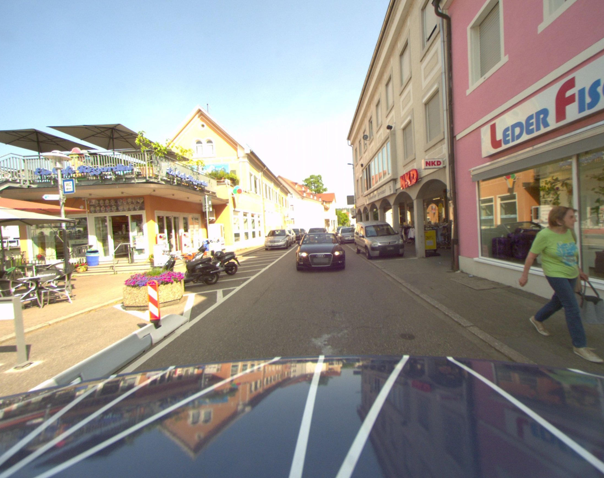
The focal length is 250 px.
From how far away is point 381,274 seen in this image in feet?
27.9

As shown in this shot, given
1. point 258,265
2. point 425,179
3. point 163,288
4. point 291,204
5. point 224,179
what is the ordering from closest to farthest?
point 163,288, point 425,179, point 258,265, point 224,179, point 291,204

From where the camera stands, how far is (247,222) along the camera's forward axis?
22.6m

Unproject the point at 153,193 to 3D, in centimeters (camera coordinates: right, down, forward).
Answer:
(-624, -194, 1111)

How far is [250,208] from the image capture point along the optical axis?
2254 centimetres

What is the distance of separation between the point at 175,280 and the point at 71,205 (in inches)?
383

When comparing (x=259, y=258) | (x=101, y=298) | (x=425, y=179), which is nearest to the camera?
(x=101, y=298)

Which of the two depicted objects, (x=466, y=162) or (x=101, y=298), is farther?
(x=101, y=298)

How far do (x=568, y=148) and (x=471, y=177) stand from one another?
2641mm

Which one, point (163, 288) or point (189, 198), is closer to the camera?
point (163, 288)

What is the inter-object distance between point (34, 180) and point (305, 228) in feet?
160

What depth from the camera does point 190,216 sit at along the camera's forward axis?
50.0 ft

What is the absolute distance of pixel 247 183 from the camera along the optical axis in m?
22.3

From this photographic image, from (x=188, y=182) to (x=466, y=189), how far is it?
1252 cm

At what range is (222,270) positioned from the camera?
7.73m

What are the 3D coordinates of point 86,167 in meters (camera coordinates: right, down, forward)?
(-9.15, -3.05, 11.40)

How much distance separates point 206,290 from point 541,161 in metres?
8.29

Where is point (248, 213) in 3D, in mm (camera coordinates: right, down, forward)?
(-4576, -2210, 22259)

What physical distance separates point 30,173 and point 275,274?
11.4 metres

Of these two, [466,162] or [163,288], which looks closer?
[163,288]

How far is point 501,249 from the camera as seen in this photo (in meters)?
5.50

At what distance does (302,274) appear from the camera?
9.12 metres

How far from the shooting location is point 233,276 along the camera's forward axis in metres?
9.07
